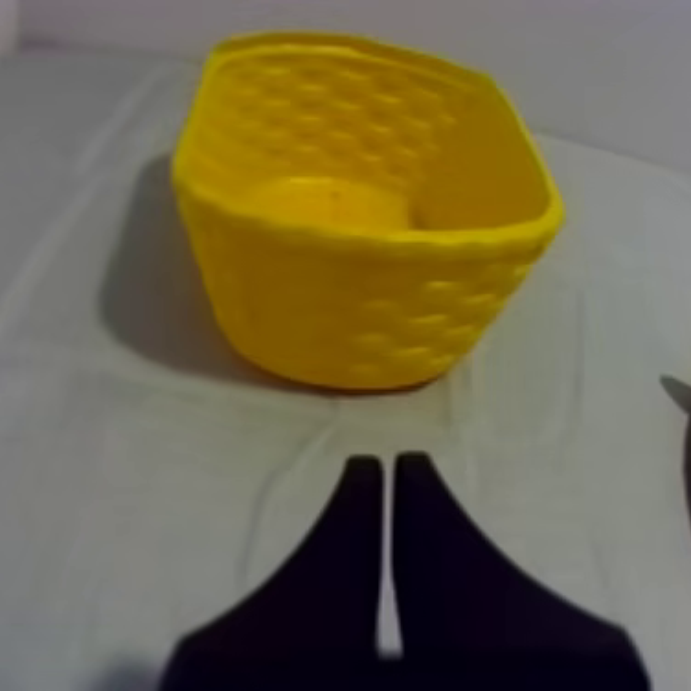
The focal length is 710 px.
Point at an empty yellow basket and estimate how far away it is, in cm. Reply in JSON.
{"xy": [368, 294], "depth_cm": 31.1}
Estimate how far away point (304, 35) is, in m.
0.43
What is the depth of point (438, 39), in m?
0.65
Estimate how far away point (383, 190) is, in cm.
51.4
